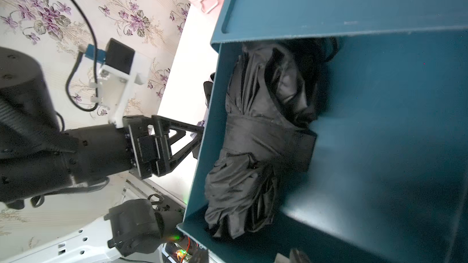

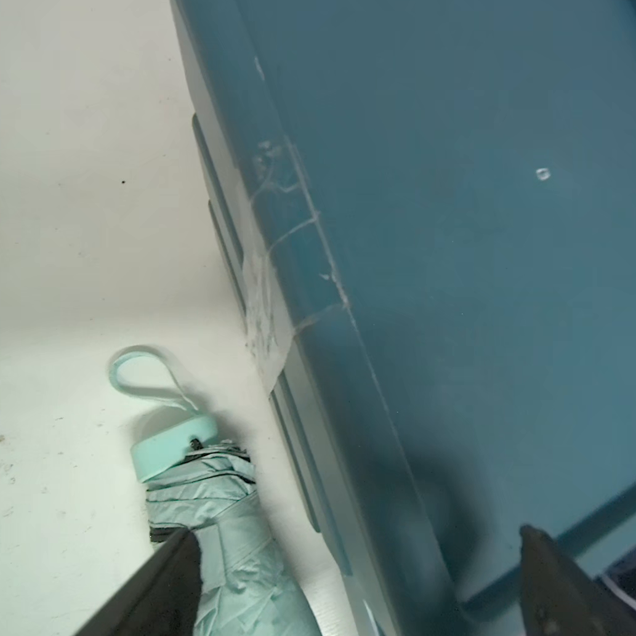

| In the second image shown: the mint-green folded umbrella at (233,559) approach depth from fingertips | 9.3 cm. |
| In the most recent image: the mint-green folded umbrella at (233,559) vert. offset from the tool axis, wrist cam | Down 13.9 cm. |
